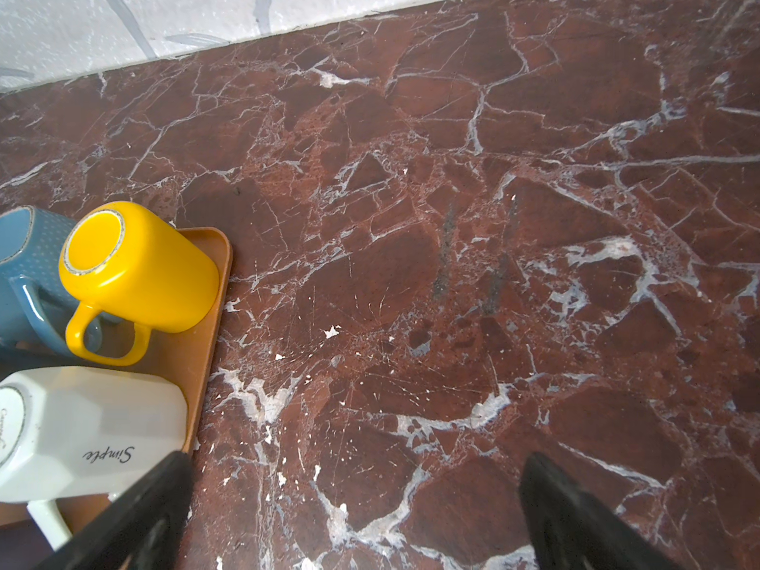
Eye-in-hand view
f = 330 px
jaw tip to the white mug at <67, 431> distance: 0.20 m.
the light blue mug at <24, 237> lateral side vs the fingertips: Left.
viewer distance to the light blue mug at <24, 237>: 0.26 m.
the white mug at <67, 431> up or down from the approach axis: Down.
